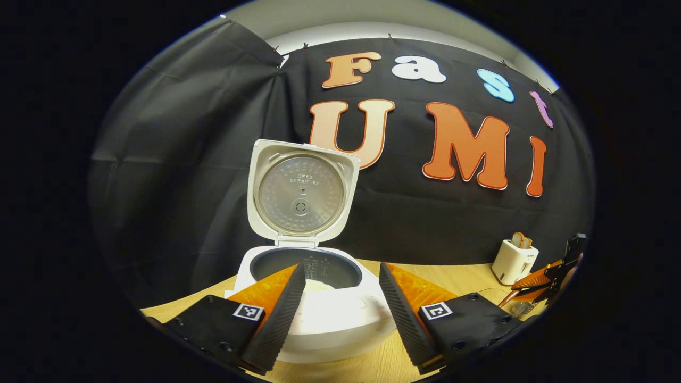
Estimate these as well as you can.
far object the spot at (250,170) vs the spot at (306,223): the spot at (306,223)
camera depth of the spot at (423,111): 48.0 centimetres
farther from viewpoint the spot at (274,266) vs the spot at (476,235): the spot at (476,235)
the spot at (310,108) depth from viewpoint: 64.0 centimetres
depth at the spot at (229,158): 58.7 centimetres
